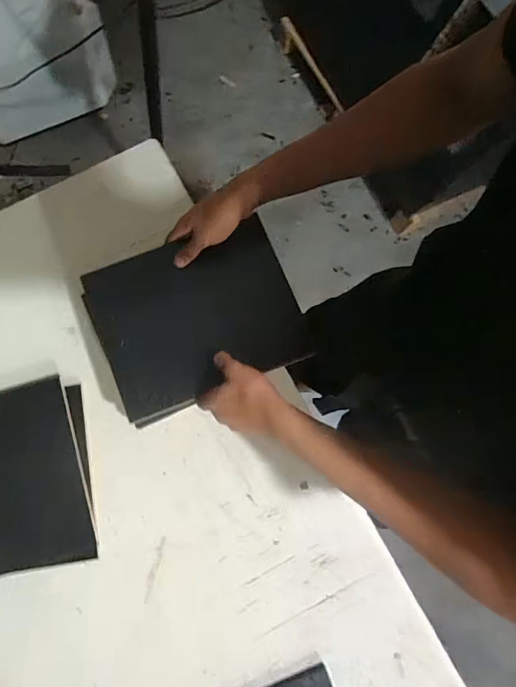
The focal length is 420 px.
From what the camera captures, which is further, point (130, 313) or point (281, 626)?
point (281, 626)

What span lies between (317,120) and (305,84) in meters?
0.154

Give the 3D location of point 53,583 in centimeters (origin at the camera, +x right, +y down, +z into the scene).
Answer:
(-33.2, 37.7, 65.0)

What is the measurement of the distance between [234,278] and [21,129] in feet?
4.366

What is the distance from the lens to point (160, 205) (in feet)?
2.626

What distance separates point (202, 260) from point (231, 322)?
106 mm

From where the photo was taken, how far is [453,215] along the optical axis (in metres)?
1.647

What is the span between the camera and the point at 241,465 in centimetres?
74.0

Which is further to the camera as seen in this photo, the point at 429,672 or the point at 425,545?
the point at 429,672

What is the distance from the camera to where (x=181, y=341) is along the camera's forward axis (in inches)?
25.03

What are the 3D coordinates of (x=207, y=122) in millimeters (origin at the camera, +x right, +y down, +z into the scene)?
(-216, -885, 1578)

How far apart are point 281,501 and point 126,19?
1.462m

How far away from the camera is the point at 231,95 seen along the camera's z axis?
1.639 meters

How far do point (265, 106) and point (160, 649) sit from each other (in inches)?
70.77

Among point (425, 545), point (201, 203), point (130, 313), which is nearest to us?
point (425, 545)

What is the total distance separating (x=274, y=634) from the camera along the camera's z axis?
70.0 centimetres

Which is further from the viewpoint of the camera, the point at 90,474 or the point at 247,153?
the point at 247,153

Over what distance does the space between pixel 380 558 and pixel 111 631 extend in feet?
1.448

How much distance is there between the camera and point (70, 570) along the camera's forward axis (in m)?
0.657

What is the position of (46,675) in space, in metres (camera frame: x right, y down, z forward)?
(-0.332, 0.504, 0.636)

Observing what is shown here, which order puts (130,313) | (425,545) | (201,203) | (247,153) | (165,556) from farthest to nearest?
(247,153) > (165,556) > (130,313) > (201,203) > (425,545)

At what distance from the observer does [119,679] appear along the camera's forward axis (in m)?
0.658

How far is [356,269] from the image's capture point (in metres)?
1.670
